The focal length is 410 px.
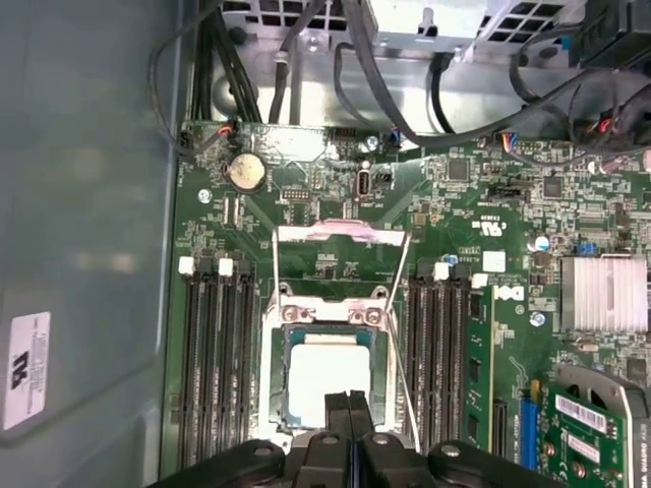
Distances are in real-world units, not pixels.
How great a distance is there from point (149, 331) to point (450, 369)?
0.163m

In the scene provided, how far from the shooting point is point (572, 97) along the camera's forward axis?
0.237 m

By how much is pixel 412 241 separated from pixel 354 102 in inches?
3.70

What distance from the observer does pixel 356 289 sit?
9.04 inches

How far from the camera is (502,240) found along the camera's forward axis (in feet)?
0.774

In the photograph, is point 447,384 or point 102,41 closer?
point 102,41

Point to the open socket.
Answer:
(326, 316)

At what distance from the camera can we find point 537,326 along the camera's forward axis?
0.234 metres

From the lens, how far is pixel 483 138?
0.784 ft

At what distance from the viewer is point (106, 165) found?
150 millimetres

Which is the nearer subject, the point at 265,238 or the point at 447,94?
the point at 265,238

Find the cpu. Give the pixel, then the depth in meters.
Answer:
(328, 375), 0.217 meters

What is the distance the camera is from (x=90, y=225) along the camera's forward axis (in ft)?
0.463

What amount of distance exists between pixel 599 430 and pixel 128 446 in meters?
0.212

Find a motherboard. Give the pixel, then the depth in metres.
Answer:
[306,216], 0.231 metres

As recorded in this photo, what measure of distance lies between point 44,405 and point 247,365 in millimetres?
111

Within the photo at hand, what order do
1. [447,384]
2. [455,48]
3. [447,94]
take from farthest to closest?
[447,94] → [447,384] → [455,48]

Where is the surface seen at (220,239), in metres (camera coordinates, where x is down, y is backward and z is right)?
(-0.005, -0.228, -0.058)

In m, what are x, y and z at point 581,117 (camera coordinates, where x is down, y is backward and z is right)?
(-0.079, -0.240, 0.155)

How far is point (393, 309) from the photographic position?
22.8 centimetres
